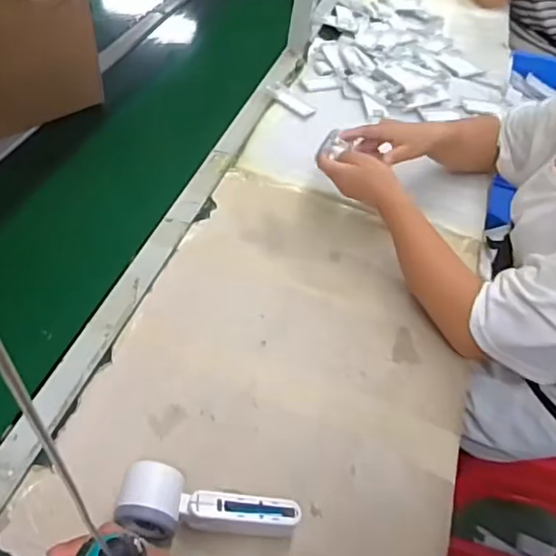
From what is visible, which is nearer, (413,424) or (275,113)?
(413,424)

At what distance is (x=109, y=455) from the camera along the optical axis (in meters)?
0.57

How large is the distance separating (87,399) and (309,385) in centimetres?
25.6

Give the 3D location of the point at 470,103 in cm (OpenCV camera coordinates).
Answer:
(35.9, -33.4, 109.0)

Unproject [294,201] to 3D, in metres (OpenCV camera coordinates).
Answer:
(0.023, -0.121, 0.872)

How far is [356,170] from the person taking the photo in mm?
755

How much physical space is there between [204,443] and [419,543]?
0.23 meters

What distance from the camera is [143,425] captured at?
602 mm

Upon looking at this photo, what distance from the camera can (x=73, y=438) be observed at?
57.0cm

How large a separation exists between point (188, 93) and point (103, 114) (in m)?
0.18

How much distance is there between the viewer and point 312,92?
41.81 inches

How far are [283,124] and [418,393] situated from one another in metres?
0.53

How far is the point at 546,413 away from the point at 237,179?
0.55 metres

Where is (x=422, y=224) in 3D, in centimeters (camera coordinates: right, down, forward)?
(17.7, -7.0, 72.6)

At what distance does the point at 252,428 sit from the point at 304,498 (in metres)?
0.09

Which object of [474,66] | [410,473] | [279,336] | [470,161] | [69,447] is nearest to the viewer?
[69,447]

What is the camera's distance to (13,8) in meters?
0.73

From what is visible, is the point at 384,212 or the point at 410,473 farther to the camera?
the point at 384,212

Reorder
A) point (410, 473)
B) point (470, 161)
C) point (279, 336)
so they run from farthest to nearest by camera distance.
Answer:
point (470, 161) > point (279, 336) > point (410, 473)

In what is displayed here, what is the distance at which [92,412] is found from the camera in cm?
59.8

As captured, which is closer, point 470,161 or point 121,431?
point 121,431

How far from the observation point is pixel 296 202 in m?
0.87

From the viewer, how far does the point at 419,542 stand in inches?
23.22
